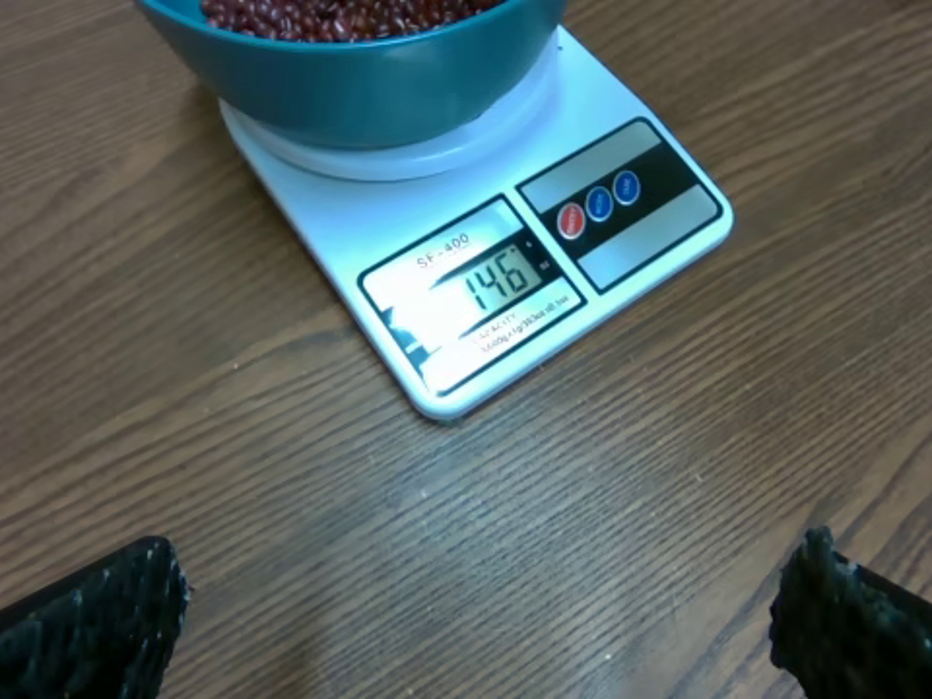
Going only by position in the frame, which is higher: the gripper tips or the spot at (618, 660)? the gripper tips
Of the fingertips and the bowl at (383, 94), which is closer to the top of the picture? the bowl at (383, 94)
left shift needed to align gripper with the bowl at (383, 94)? yes
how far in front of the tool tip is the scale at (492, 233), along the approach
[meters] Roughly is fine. approx. 0.17 meters
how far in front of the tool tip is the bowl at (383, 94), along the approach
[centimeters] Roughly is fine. approx. 13 centimeters
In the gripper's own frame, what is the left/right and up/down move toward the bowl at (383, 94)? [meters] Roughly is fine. left 0.03 meters; up 0.06 meters
